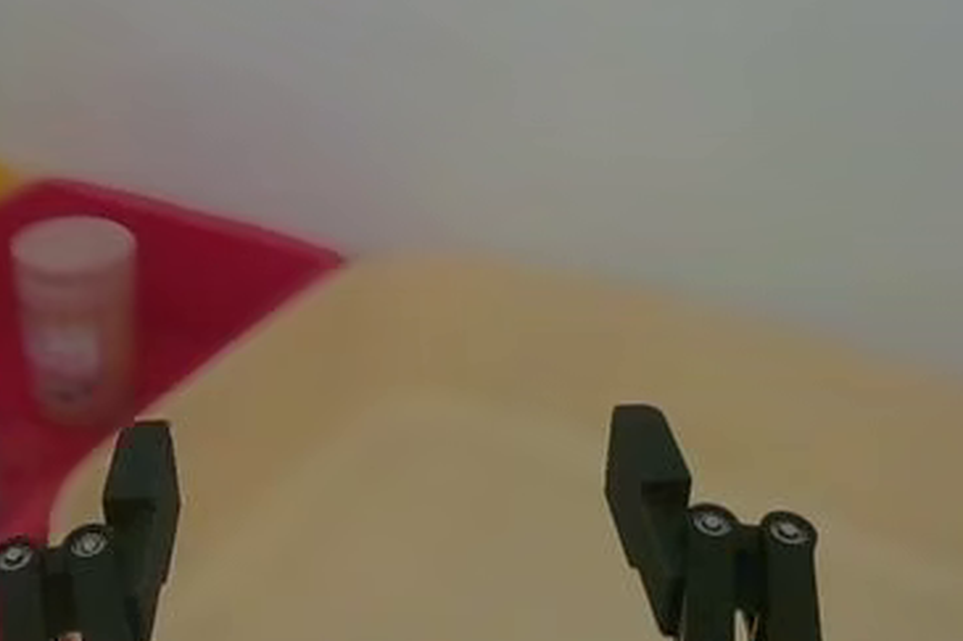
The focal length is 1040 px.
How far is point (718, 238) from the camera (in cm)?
42.2
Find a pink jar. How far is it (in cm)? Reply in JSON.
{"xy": [72, 262], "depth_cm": 42.1}
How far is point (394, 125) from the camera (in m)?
0.465
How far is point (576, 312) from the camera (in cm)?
44.0
